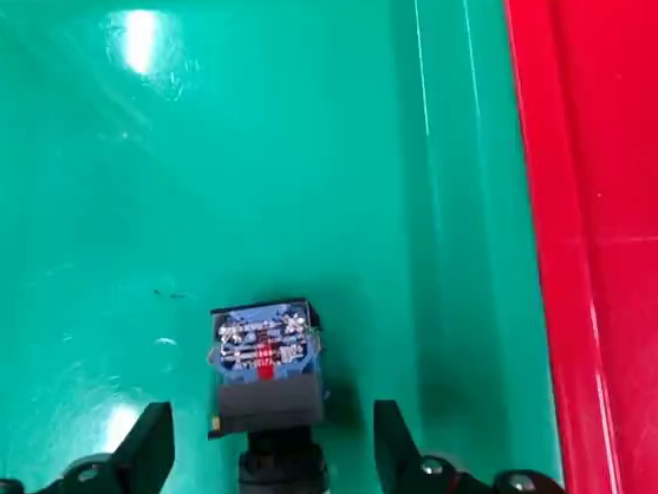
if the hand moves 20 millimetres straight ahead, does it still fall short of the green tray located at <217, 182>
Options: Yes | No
Yes
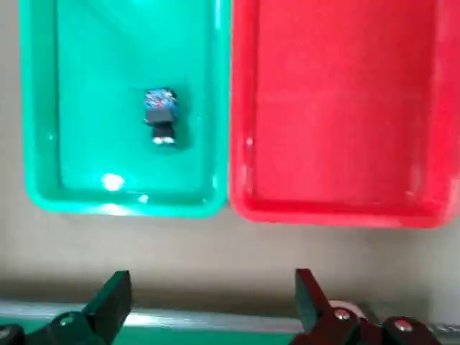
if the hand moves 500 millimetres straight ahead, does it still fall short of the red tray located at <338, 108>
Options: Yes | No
No
